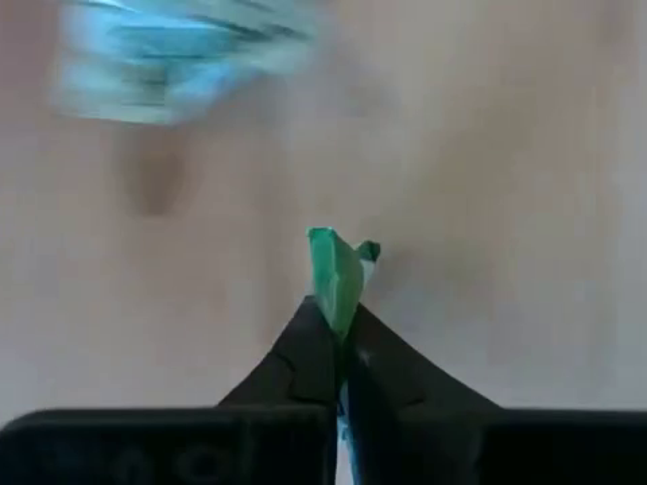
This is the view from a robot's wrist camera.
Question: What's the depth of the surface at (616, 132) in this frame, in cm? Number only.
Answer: 11.7

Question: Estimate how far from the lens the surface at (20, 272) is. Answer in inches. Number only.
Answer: 4.3

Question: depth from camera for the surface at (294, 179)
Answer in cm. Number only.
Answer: 11.2

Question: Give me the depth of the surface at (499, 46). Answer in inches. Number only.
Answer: 4.5

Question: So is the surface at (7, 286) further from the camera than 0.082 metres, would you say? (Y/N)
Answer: Y.

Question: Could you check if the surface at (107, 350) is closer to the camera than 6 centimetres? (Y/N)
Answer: N.

